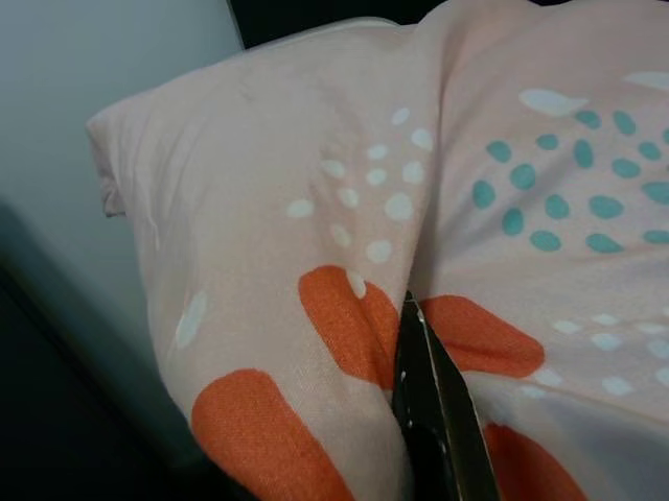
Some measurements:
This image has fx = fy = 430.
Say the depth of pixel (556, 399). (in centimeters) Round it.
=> 8 centimeters
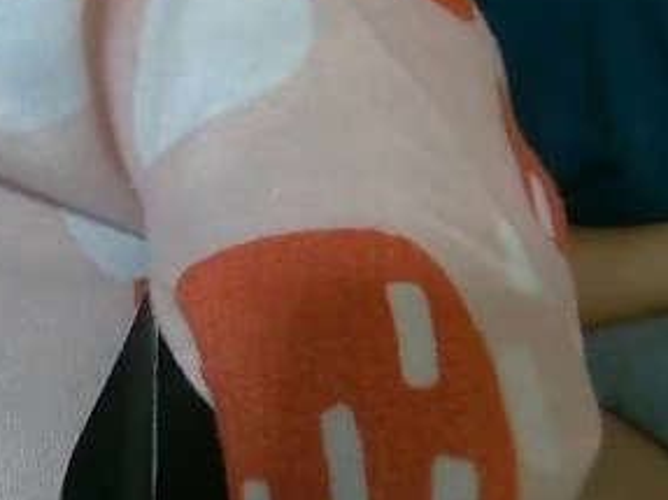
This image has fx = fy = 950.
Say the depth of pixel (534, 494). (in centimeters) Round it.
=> 7 centimeters
